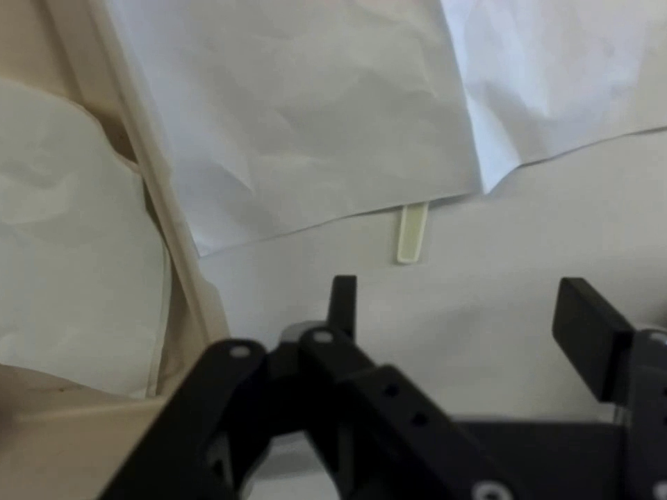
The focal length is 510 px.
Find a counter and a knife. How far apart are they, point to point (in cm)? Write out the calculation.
Counter: at (493, 253), depth ≈ 21.1 cm
Knife: at (413, 237), depth ≈ 20.7 cm
Difference in the image plane ≈ 3.4 cm
Depth difference = 21.1 - 20.7 = 0.4 cm
Distance = √(difference in the image plane² + depth difference²) = √(3.4² + 0.4²) = 3.4 cm
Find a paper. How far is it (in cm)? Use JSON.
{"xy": [330, 118], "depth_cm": 18.3}
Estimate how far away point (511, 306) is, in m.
0.222
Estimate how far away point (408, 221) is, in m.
0.204
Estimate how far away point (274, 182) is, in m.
0.197
